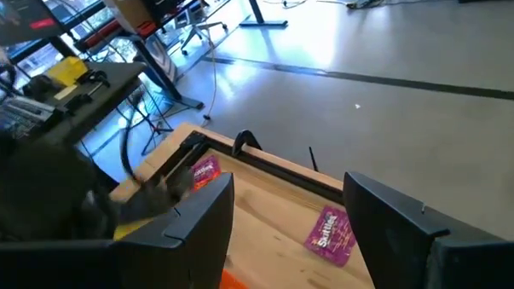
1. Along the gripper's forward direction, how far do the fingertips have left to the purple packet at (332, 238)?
about 27.4 cm
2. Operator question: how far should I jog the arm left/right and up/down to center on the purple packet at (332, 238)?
right: 9.3 cm, then down: 26.2 cm
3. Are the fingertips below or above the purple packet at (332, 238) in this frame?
above
